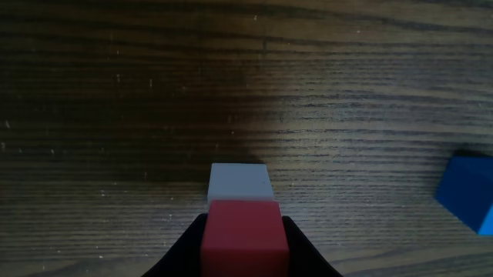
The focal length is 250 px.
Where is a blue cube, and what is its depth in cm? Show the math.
Pixel: (467, 193)
Edge pixels: (464, 155), (464, 222)
Size in pixels = 222 − 155 = 67 px
Real size ≈ 3.2 cm
Depth = focal length × real size ÷ size in pixels = 250 × 3.2 ÷ 67 = 11.9 cm
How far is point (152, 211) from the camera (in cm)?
12.6
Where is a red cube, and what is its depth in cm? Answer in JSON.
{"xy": [245, 231], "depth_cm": 7.8}
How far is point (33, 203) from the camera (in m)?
0.122
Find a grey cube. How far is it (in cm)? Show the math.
Pixel: (239, 182)
Edge pixels: (208, 183), (268, 180)
Size in pixels = √((268 − 208)² + (183 − 180)²) = 60 px
Real size ≈ 2.5 cm
Depth = focal length × real size ÷ size in pixels = 250 × 2.5 ÷ 60 = 10.4 cm
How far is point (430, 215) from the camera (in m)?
0.136
